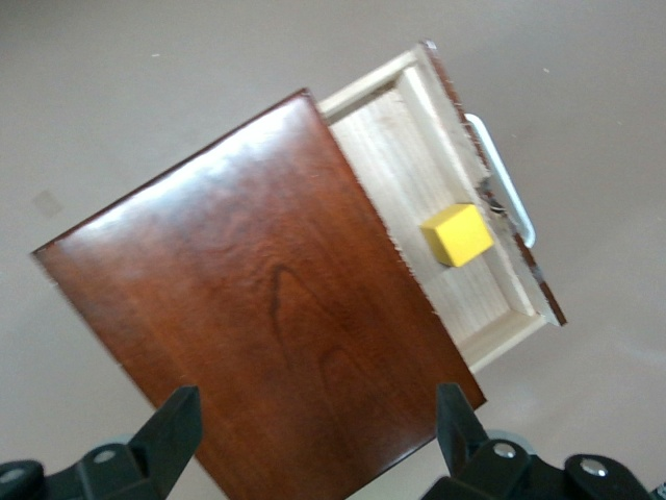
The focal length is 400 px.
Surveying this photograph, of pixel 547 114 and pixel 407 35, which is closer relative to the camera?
pixel 407 35

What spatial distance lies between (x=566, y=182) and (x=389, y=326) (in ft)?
1.373

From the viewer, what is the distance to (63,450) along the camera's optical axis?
550 millimetres

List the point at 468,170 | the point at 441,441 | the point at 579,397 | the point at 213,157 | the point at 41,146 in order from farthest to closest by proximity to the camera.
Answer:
the point at 579,397, the point at 41,146, the point at 468,170, the point at 213,157, the point at 441,441

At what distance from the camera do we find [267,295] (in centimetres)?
35.0

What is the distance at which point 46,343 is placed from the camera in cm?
52.8

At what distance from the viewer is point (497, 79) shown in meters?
0.568

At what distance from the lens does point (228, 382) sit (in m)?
0.355

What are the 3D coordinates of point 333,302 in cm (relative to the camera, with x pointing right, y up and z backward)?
(-0.2, -4.3, -36.1)

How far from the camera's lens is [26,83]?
19.01 inches

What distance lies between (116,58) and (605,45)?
674mm

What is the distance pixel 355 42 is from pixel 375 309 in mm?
371

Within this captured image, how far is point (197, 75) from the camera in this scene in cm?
51.1

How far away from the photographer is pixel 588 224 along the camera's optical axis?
0.622m

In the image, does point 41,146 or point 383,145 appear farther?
point 41,146

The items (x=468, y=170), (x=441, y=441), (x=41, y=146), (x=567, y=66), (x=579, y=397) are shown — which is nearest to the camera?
(x=441, y=441)

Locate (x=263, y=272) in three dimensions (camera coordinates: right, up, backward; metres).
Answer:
(-0.062, -0.015, -0.347)

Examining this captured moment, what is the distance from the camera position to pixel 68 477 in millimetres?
106

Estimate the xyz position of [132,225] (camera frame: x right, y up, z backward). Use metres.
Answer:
(-0.165, 0.024, -0.326)

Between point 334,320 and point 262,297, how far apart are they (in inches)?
2.65

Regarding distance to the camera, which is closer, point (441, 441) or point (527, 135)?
point (441, 441)

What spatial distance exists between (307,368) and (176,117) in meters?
0.363

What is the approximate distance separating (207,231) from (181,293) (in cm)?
5.7
